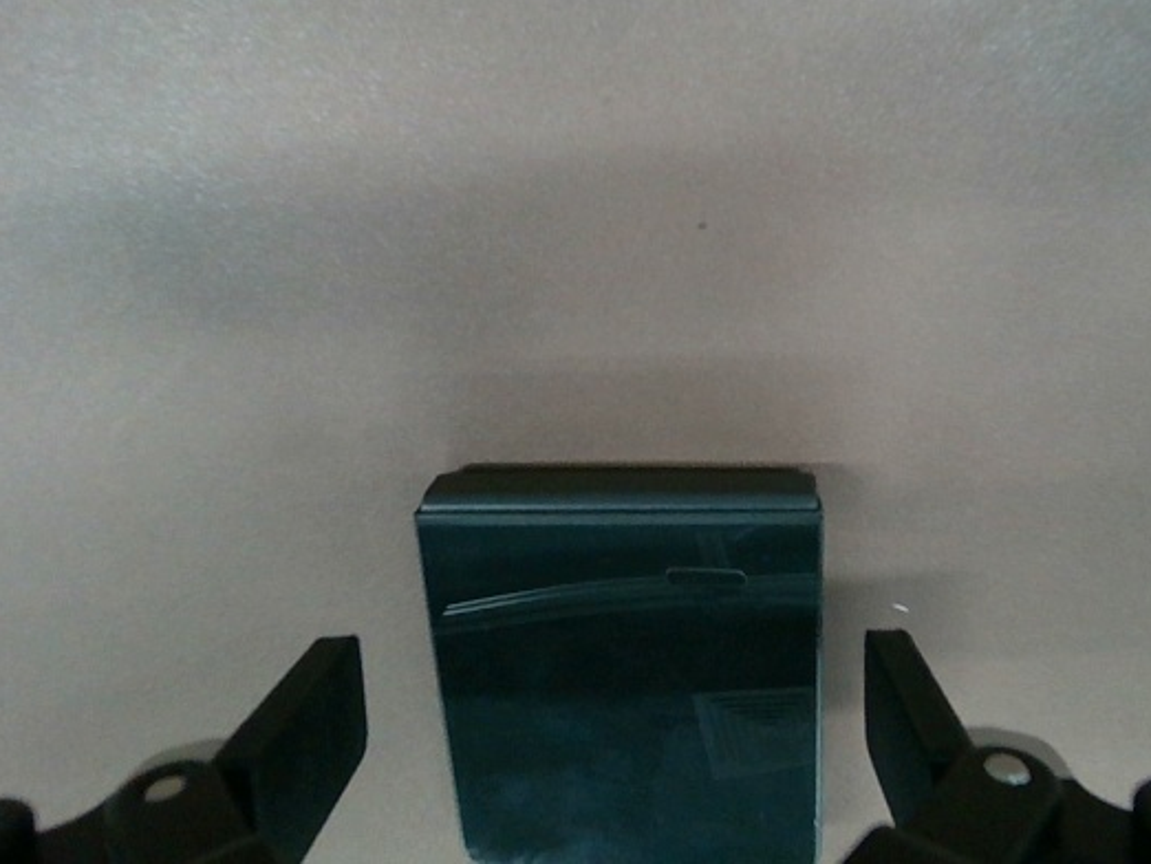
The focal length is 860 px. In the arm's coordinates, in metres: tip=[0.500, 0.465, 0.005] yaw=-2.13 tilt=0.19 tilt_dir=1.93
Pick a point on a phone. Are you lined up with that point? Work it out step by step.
Phone: at (622, 666)
Where the gripper would land: (614, 648)
Offset right in the image ≈ 0.003 m
Offset up in the image ≈ 0.003 m
Image right, in the arm's axes = (cos(yaw), sin(yaw)) = (cos(-2.13), sin(-2.13)) = (-0.531, -0.848)
Image up, in the arm's axes = (-sin(yaw), cos(yaw)) = (0.848, -0.531)
Move = offset right × image right + offset up × image up = 0.003 × (-0.531, -0.848) + 0.003 × (0.848, -0.531) = (0.001, -0.004) m
Target = tip + move = (0.500, 0.465) + (0.001, -0.004) = (0.501, 0.461) m
Distance to move = √(0.001² + (-0.004)²) = 0.004 m
Lined up (within 0.02 m)? 0.004 < 0.02, so yes
